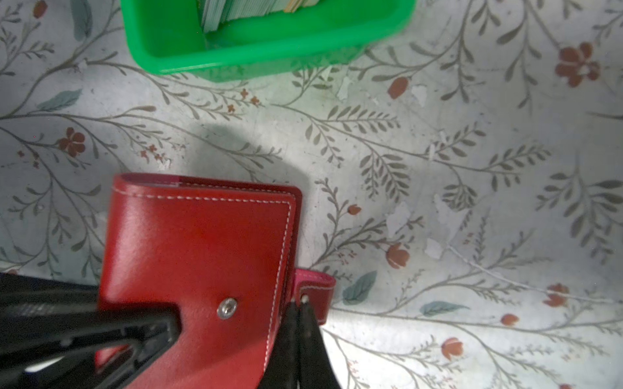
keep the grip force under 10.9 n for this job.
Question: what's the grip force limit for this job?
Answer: 10.9 n

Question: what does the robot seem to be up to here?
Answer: it seems to be handling a red wallet-like case on a floral-patterned surface.

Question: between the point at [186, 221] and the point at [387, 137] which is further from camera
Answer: The point at [387, 137], it's more distant.

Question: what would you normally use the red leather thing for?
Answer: holding cards or money

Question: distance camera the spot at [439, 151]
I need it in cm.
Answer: It's about 11.2 centimeters away.

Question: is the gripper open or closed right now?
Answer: it looks open

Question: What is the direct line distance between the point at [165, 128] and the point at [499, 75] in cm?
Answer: approx 16.9 centimeters

